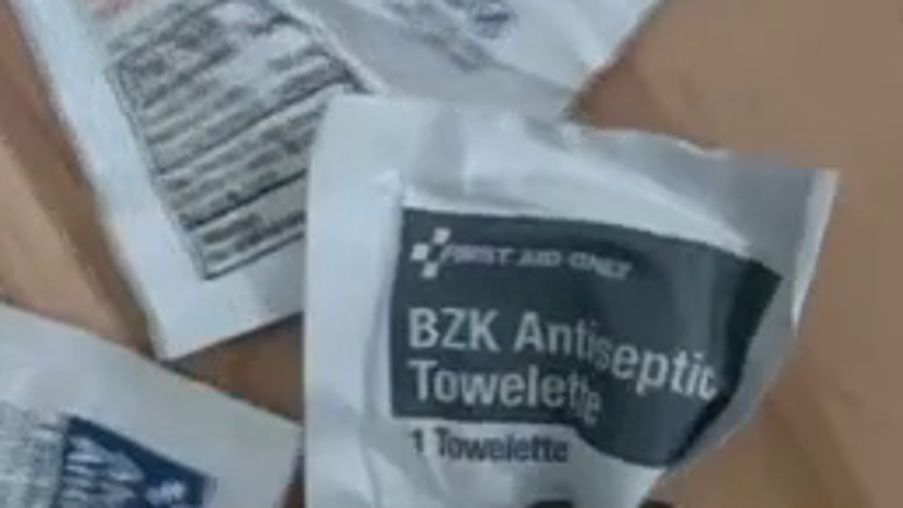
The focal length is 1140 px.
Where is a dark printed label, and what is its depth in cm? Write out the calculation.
Pixel: (572, 327)
Opposite edges: (394, 332), (747, 354)
Apparent span = √((747 − 394)² + (354 − 332)²) = 354 px
Real span ≈ 3.0 cm
Depth = focal length × real span / apparent span = 1140 × 3.0 / 354 = 9.7 cm
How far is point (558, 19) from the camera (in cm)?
9.1
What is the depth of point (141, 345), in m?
0.104
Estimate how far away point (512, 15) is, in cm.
9.2
